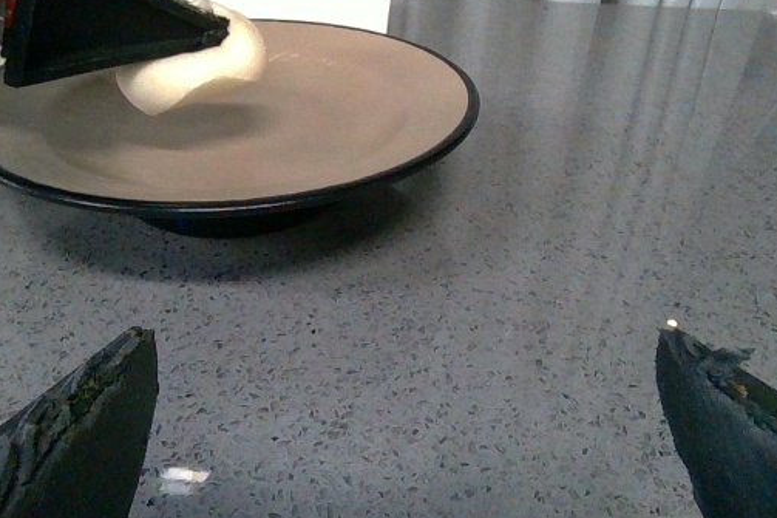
Prompt: On which side of the gripper's jaws does the cream-white bun appear in the photo, left or right?
a) right b) left
Response: b) left

Prompt: Across the image, toward the cream-white bun, which way does the black-rimmed beige plate located at (351,109) need to go? Left or right?
a) right b) left
Response: b) left

Prompt: Would a 400 mm forward shift leave the gripper's fingertips short of the cream-white bun?
a) No b) Yes
Response: a) No

